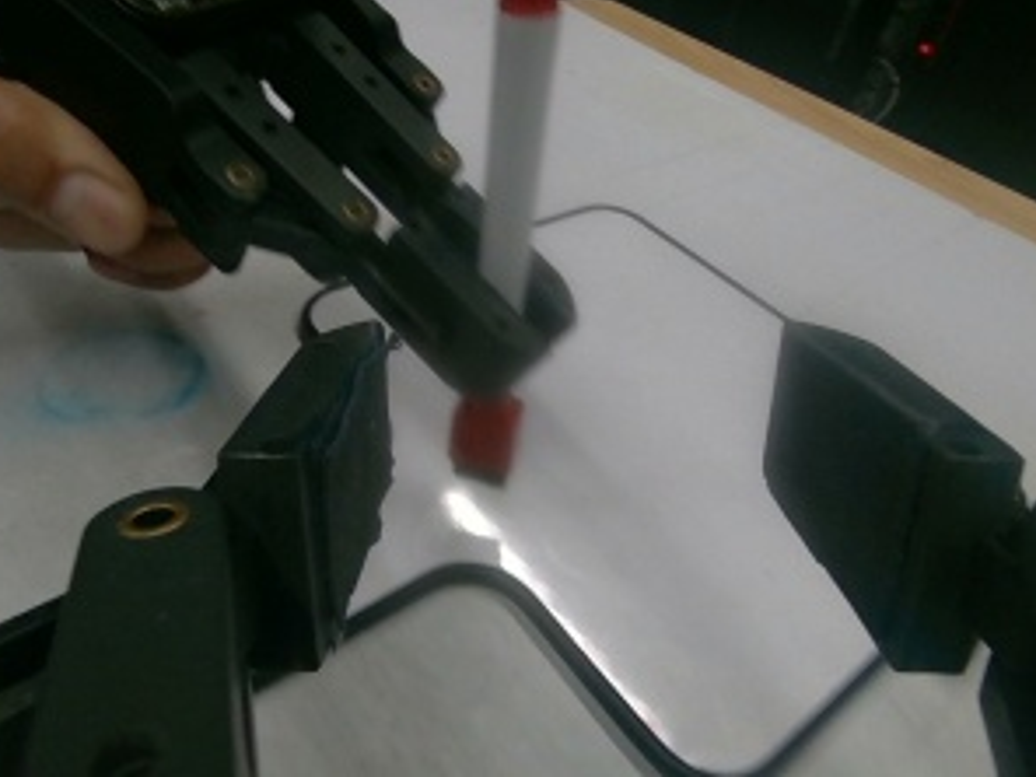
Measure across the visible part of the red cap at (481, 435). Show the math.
Actual size ≈ 1.4 cm
Edge pixels: (453, 429), (511, 442)
Size in the image = √((511 - 453)² + (442 - 429)²) = 59 px
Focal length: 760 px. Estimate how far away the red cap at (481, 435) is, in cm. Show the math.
Depth = focal length · actual size / size in the image = 760 · 1.4 / 59 = 18.0 cm
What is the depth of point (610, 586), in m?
0.196
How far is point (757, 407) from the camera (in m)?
0.255
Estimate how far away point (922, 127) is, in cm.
176.5
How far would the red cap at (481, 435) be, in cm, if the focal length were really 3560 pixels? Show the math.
Depth = focal length · actual size / size in the image = 3560 · 1.4 / 59 = 84.5 cm
